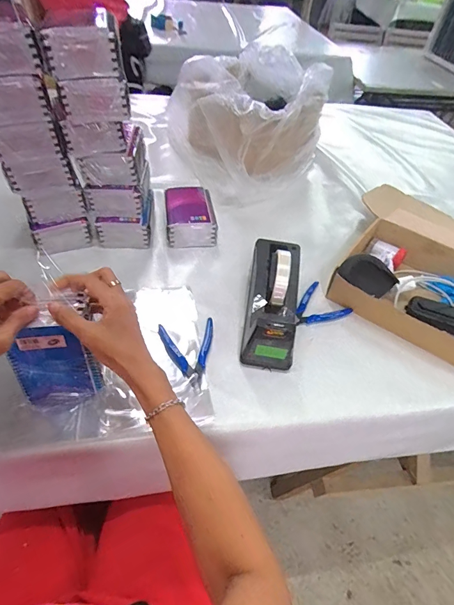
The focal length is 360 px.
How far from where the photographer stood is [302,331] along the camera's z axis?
0.59 m

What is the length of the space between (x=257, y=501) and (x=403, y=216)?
92.6 cm

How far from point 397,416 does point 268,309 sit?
0.24m

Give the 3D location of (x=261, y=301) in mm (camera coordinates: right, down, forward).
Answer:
(51, -1, 531)

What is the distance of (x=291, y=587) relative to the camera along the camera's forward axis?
100.2cm

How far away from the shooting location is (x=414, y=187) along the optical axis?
3.119ft

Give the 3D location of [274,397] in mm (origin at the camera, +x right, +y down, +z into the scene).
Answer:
(68, 135, 511)

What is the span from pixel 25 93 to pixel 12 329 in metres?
0.31

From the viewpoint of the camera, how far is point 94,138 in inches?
21.37

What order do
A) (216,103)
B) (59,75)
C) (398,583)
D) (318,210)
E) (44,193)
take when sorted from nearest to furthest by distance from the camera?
(59,75) → (44,193) → (216,103) → (318,210) → (398,583)

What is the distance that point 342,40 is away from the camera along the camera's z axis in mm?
2027

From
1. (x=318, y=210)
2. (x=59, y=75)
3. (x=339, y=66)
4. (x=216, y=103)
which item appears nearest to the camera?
(x=59, y=75)

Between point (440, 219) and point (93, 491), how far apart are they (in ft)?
2.87

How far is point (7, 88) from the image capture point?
0.44 m

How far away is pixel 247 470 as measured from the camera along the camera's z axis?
1.824 ft

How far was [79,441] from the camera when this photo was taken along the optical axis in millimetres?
432

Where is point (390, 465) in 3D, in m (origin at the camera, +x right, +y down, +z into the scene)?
(0.462, 0.462, 1.019)

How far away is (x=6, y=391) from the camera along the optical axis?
1.502 feet

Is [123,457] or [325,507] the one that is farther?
[325,507]

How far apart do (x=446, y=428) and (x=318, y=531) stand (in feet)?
2.36

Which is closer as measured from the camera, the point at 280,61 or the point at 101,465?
the point at 101,465

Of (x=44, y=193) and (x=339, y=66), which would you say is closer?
(x=44, y=193)

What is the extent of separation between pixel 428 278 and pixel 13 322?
674mm
